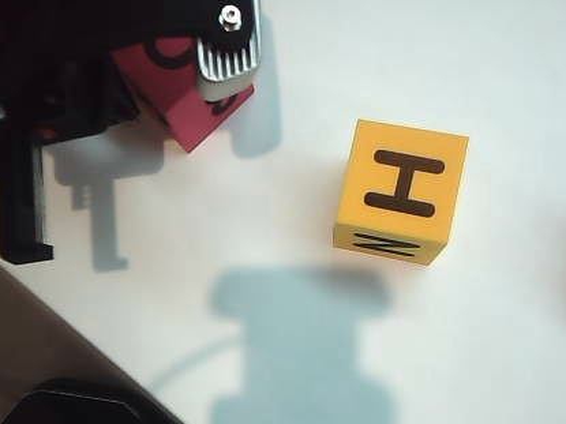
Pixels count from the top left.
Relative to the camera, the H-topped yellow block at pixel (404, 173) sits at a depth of 271 millimeters.
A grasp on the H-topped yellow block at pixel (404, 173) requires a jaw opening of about 47 millimeters.
